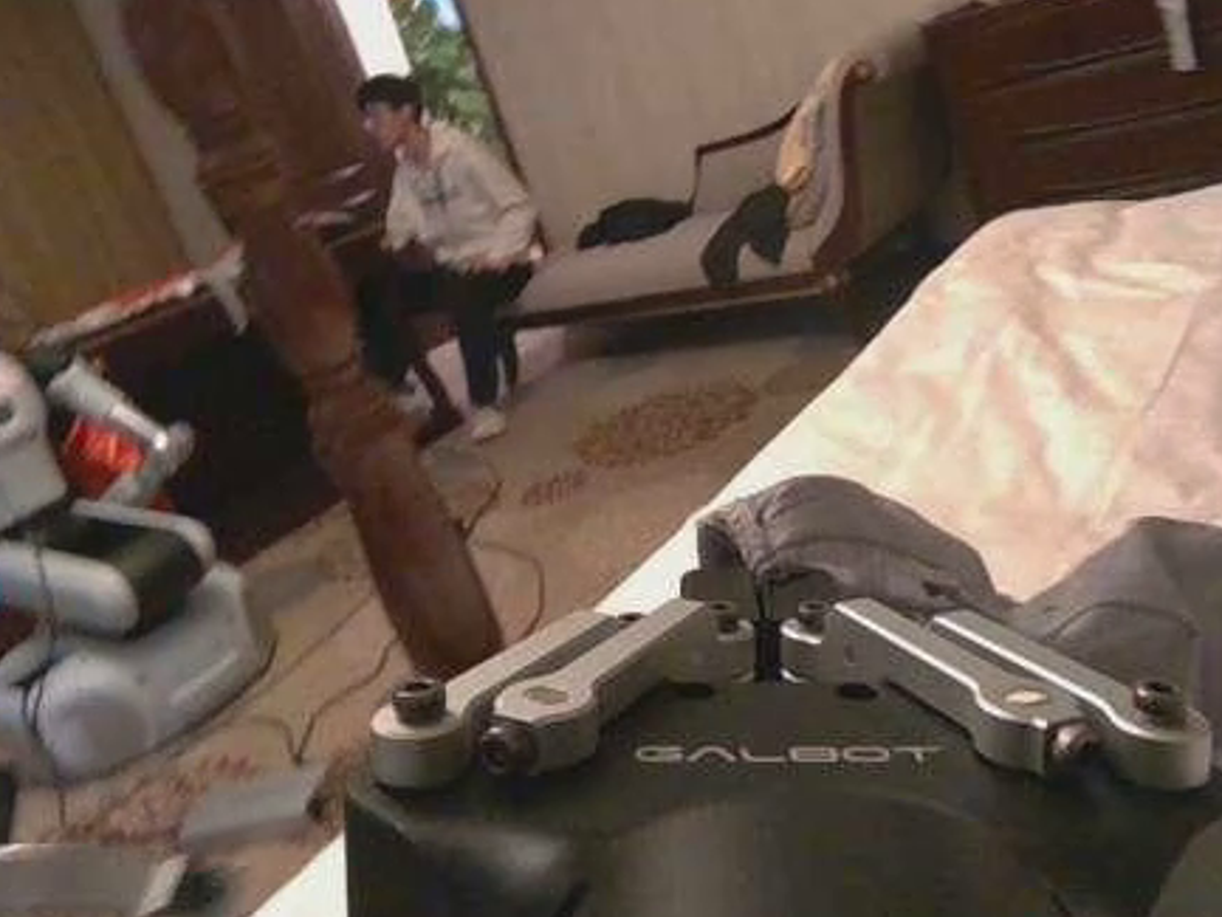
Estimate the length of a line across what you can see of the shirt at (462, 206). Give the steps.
Actual size ≈ 44.3 cm
Endpoints: (449, 262), (479, 142)
Apparent size = √((479 - 449)² + (262 - 142)²) = 124 px
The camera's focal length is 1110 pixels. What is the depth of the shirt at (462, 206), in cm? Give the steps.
Depth = focal length × actual size / apparent size = 1110 × 44.3 / 124 = 396.6 cm
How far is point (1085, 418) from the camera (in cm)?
102.6
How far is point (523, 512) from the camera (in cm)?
303.1
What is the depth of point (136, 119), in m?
5.18
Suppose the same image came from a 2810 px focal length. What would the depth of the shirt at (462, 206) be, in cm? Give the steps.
Depth = focal length × actual size / apparent size = 2810 × 44.3 / 124 = 1003.9 cm
